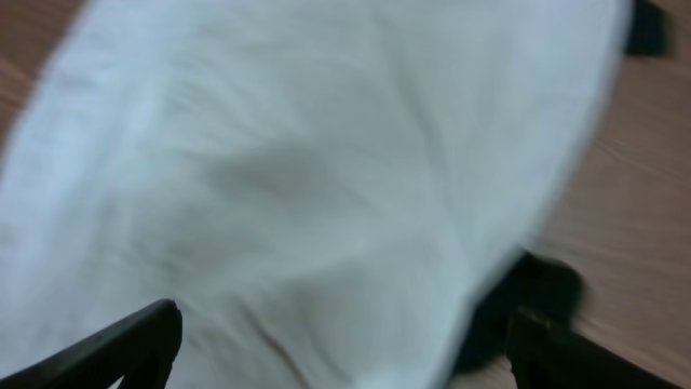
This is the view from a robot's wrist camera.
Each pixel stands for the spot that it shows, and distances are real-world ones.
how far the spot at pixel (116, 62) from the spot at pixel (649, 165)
394 millimetres
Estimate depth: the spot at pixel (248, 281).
201 millimetres
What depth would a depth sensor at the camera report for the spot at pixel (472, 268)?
227 millimetres
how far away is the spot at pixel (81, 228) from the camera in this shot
210 millimetres
